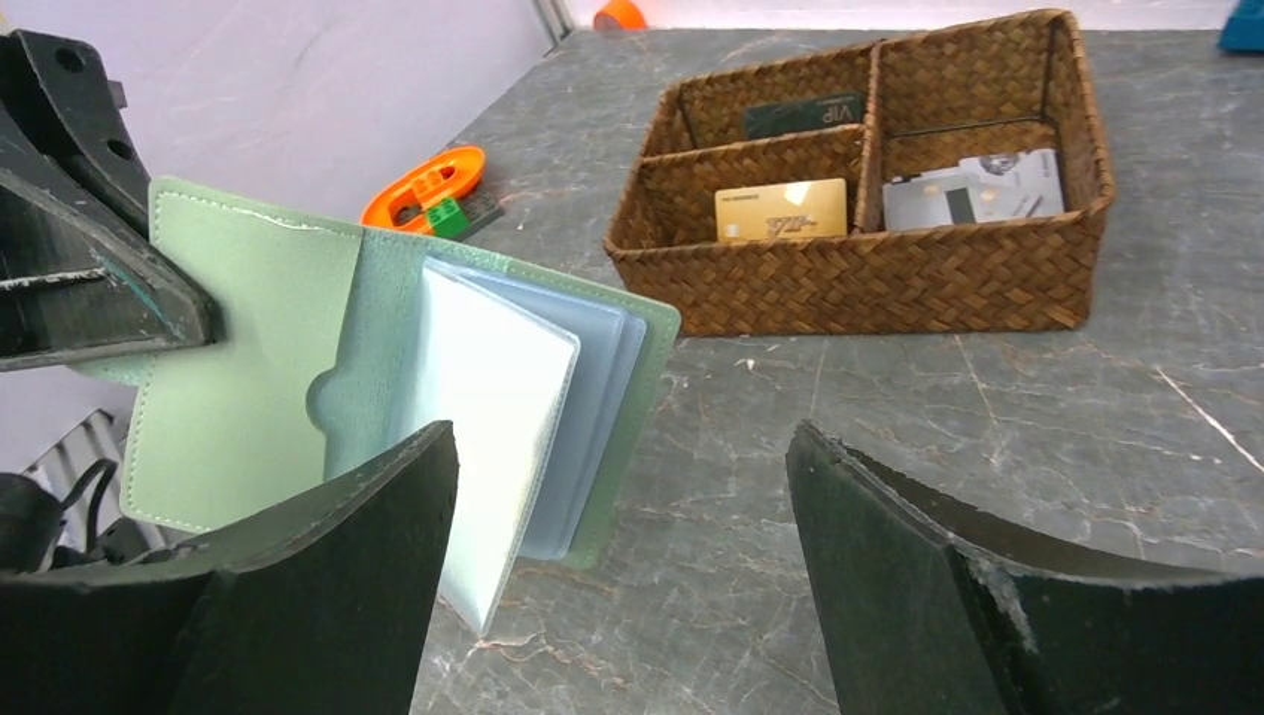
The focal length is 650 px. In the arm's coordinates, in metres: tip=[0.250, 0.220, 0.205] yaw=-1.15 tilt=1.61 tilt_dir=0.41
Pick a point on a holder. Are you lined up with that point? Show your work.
Holder: at (254, 388)
Where the gripper would land if lowered vertically: (776, 668)
Error right in the image ≈ -0.106 m
Error up in the image ≈ 0.029 m
Image right, in the arm's axes = (cos(yaw), sin(yaw)) = (cos(-1.15), sin(-1.15)) = (0.408, -0.913)
Image up, in the arm's axes = (-sin(yaw), cos(yaw)) = (0.913, 0.408)
Move = error right · image right + error up · image up = -0.106 · (0.408, -0.913) + 0.029 · (0.913, 0.408) = (-0.017, 0.109) m
Goal = tip + move = (0.250, 0.220) + (-0.017, 0.109) = (0.233, 0.329) m
Distance to move = √((-0.017)² + 0.109²) = 0.110 m
Lined up (within 0.02 m)? 0.110 ≥ 0.02, so no
